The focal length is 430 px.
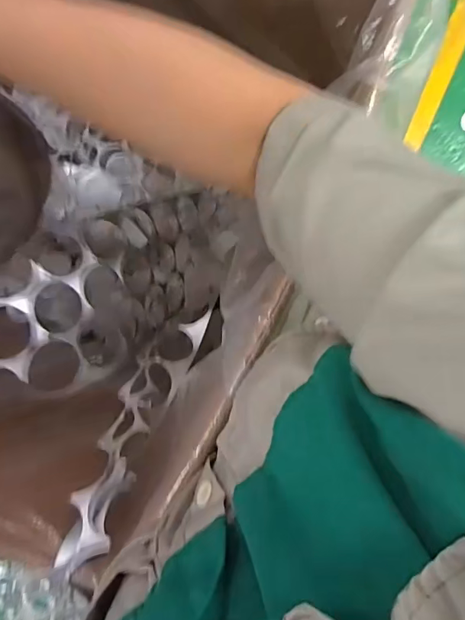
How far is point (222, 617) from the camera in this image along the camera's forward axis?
18.8 cm

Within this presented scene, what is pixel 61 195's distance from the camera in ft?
2.420

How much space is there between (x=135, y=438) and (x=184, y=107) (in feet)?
1.064

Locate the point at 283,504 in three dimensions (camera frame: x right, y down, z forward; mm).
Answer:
(24, 90, 201)

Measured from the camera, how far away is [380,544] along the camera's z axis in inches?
5.74

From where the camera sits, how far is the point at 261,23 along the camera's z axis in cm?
42.8

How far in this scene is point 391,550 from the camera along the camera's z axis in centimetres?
14.2

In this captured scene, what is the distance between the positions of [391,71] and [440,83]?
2.827 feet

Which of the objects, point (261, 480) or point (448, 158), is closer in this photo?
point (261, 480)

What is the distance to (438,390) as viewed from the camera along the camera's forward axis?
5.26 inches

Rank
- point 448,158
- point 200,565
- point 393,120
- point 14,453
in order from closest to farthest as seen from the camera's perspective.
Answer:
point 200,565, point 393,120, point 14,453, point 448,158

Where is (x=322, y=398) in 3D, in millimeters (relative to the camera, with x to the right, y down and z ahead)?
(41, 40, 192)

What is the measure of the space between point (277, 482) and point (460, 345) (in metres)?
0.117

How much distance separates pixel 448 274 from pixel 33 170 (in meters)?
0.342

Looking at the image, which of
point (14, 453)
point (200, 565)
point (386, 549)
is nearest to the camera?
point (386, 549)

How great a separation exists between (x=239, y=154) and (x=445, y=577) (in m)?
0.223

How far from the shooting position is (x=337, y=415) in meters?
0.179

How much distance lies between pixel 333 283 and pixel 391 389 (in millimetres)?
60

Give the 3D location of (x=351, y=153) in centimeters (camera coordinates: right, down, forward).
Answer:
(5.7, -7.4, 19.7)

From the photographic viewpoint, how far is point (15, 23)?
0.731 ft

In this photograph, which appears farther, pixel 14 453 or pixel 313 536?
pixel 14 453

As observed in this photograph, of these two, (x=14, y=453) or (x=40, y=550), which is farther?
(x=14, y=453)

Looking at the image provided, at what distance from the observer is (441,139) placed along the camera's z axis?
0.932m
